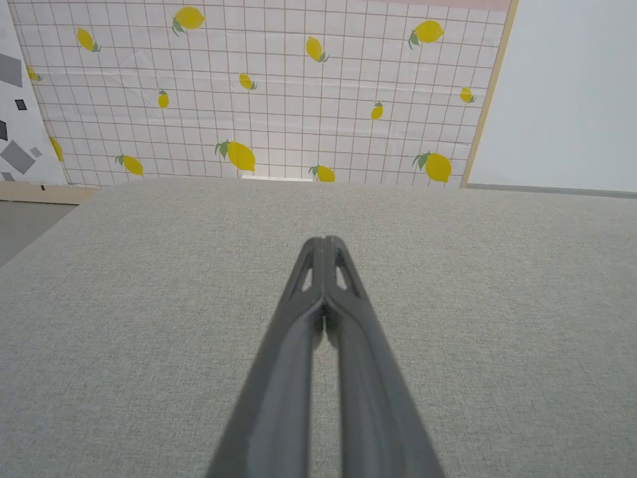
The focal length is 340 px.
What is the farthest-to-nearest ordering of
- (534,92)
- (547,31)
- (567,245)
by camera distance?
1. (534,92)
2. (547,31)
3. (567,245)

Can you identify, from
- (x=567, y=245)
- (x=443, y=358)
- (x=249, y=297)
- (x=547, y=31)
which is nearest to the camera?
(x=443, y=358)

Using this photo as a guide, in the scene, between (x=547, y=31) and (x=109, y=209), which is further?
(x=547, y=31)

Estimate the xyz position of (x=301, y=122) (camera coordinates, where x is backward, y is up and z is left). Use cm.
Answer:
(-92.9, 33.0, 4.8)

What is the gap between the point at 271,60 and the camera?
83.7 centimetres

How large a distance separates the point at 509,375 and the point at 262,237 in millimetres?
246

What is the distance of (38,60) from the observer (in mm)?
825

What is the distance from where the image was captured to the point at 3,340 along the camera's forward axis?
0.814 feet

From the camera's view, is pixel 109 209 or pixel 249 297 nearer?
pixel 249 297

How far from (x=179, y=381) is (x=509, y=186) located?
1.243 m

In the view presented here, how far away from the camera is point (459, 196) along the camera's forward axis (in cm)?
47.2

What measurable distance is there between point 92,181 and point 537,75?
139.5 cm

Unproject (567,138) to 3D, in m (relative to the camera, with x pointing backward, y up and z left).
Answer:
(-1.063, 0.324, -0.806)

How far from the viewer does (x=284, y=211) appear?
1.322 feet

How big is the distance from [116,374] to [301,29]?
84.1cm

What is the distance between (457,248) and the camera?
1.150 ft

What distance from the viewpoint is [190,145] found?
3.178ft

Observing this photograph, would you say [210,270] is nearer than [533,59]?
Yes

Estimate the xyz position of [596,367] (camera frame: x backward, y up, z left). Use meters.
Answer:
(-0.243, -0.094, -0.203)

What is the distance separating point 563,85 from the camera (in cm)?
96.3

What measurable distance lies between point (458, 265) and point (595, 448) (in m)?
0.165

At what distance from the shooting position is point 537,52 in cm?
91.0

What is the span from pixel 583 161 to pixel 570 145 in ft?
0.296
